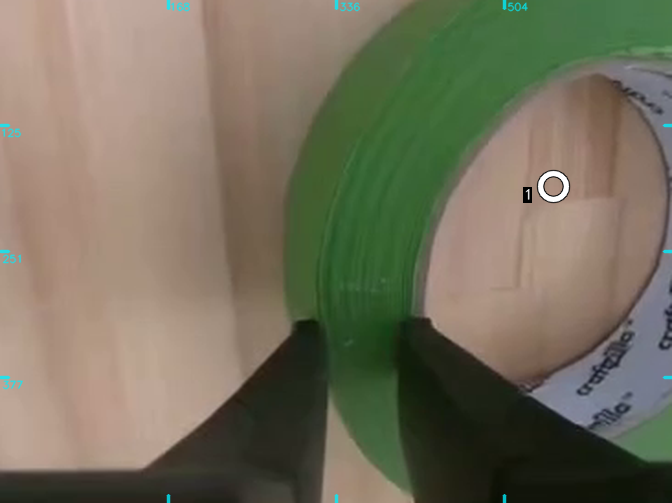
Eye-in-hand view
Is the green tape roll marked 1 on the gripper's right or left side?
right

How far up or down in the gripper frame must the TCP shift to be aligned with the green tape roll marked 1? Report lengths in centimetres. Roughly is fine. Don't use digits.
up by two centimetres

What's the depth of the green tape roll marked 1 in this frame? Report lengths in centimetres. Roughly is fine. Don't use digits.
thirteen centimetres

